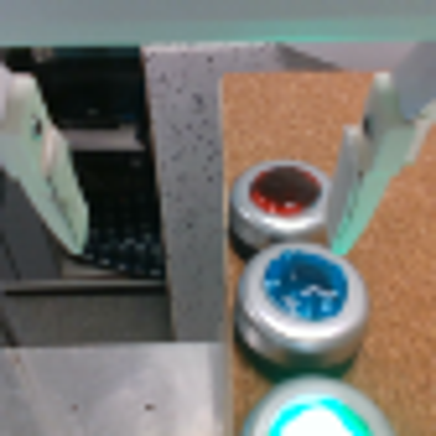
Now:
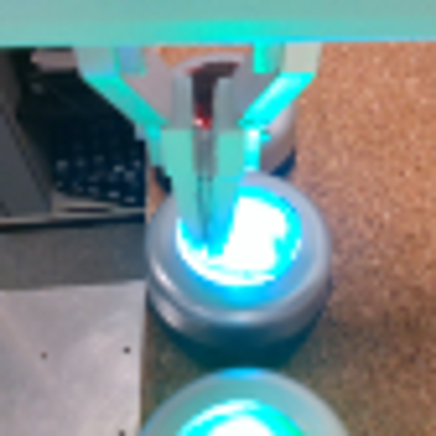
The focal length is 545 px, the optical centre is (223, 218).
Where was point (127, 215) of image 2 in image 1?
[133, 285]
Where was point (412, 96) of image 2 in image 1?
[421, 197]
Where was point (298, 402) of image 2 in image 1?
[353, 399]
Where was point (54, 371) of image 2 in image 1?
[80, 423]
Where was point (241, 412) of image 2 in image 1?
[316, 402]
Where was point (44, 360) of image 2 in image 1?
[71, 412]
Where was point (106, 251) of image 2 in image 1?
[110, 320]
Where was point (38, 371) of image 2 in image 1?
[66, 422]
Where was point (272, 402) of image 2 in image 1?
[336, 397]
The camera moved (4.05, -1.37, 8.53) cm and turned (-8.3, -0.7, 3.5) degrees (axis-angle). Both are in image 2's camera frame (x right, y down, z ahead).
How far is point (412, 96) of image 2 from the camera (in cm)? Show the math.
Match in image 1: (421, 197)
Lens distortion: small
With the camera's turn undone = (421, 197) rotated by (8.3, 0.7, -3.5) degrees = (428, 104)
Shift in x = 428 - 412 = 16 px
Pixels from centre = 428 - 223 = 205 px
Depth = (focal length * move right - pixels from centre * move ahead) / shift = (545 * 4.05 - 205 * 8.53) / 16 = (2207.25 - 1748.65) / 16 = 458.6 / 16 = 28.7 cm
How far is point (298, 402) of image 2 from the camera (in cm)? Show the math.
Match in image 1: (353, 399)
Lens distortion: small
With the camera's turn undone = (353, 399) rotated by (8.3, 0.7, -3.5) degrees = (363, 307)
Shift in y = 307 - 402 = -95 px
Pixels from centre = 307 - 218 = 89 px
Depth = (focal length * move down - pixels from centre * move ahead) / shift = (545 * (-1.37) - 89 * 8.53) / (-95) = (-746.65 - 759.17) / (-95) = -1505.82 / (-95) = 15.9 cm
